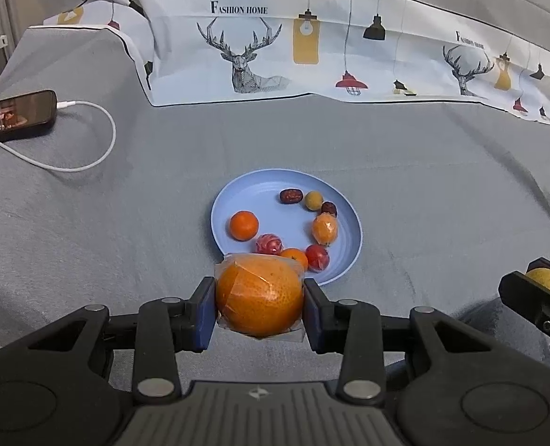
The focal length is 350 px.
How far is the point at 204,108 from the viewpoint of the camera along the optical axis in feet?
2.07

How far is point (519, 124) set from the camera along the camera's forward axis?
0.78m

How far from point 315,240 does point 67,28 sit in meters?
0.53

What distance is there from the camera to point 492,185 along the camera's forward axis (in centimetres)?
59.9

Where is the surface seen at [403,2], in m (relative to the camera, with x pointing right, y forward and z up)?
(0.311, 0.667, 0.513)

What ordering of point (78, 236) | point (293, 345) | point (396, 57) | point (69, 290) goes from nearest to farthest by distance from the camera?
1. point (69, 290)
2. point (78, 236)
3. point (293, 345)
4. point (396, 57)

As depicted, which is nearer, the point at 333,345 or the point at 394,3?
the point at 333,345

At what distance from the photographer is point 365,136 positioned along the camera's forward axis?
0.64 metres

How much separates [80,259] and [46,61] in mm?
317

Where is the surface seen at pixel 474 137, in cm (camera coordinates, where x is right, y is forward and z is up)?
(46.0, 69.5, 18.9)

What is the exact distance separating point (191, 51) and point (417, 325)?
0.72 m

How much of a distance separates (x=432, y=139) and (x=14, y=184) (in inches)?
28.22

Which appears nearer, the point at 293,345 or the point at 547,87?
the point at 293,345

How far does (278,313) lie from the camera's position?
0.12 m

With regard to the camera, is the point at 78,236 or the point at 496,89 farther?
the point at 496,89

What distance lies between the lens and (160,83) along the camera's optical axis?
0.64 meters

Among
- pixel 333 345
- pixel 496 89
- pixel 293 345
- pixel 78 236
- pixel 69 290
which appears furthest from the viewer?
pixel 496 89

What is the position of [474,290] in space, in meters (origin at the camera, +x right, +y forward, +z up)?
(0.287, 0.440, -0.101)

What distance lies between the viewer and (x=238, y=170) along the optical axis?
20.99 inches

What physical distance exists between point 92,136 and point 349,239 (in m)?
0.35

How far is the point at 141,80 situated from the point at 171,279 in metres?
0.39

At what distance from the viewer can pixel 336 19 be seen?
688 mm

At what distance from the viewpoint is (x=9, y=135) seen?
28.0 cm
